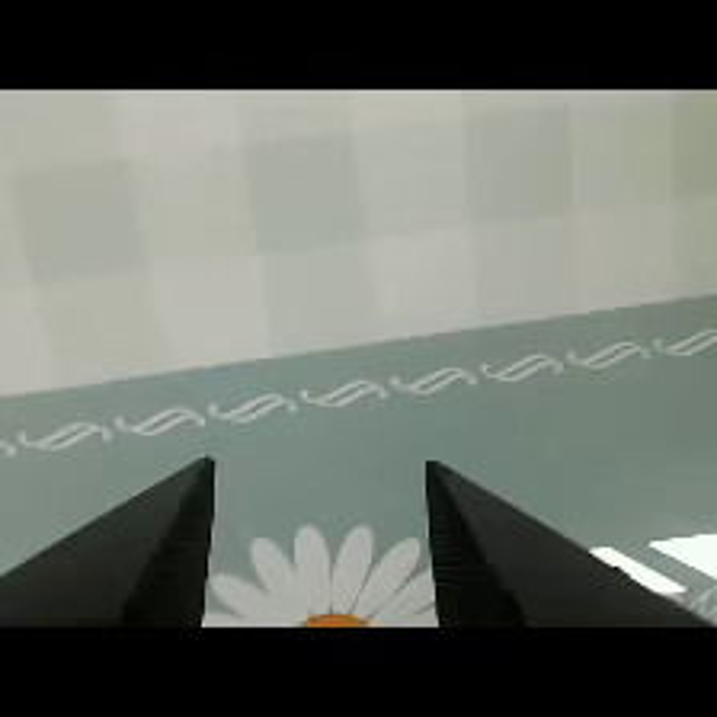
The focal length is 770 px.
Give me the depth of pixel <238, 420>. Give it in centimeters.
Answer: Its depth is about 29.2 centimeters.
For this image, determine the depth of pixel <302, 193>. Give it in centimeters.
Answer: Estimated at 27.2 centimeters.
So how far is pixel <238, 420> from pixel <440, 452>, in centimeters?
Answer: It comes to 8.0 centimeters.
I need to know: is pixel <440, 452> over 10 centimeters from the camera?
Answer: Yes
